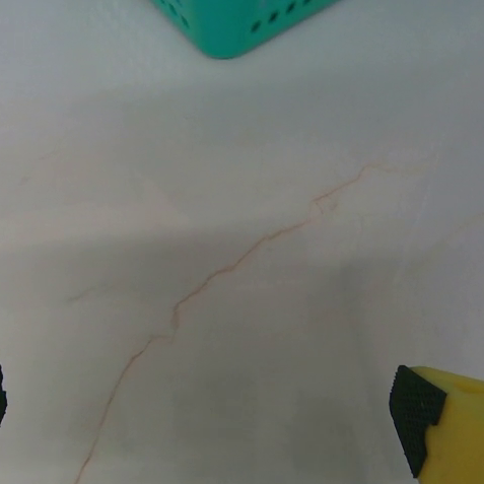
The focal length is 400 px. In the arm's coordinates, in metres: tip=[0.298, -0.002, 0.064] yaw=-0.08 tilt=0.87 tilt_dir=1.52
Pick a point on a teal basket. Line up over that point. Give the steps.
Teal basket: pixel (226, 27)
Where the gripper would land: (201, 394)
Error right in the picture ≈ 0.013 m
Error up in the picture ≈ 0.154 m
Picture right, in the arm's axes = (cos(yaw), sin(yaw)) = (cos(-0.08), sin(-0.08)) = (0.997, -0.080)
Picture up, in the arm's axes = (-sin(yaw), cos(yaw)) = (0.080, 0.997)
Move = error right × picture right + error up × picture up = 0.013 × (0.997, -0.080) + 0.154 × (0.080, 0.997) = (0.025, 0.152) m
New position = tip + move = (0.298, -0.002) + (0.025, 0.152) = (0.323, 0.150) m
Length of the move = √(0.025² + 0.152²) = 0.154 m
Lined up to begin with (within 0.02 m)? 0.154 ≥ 0.02, so no
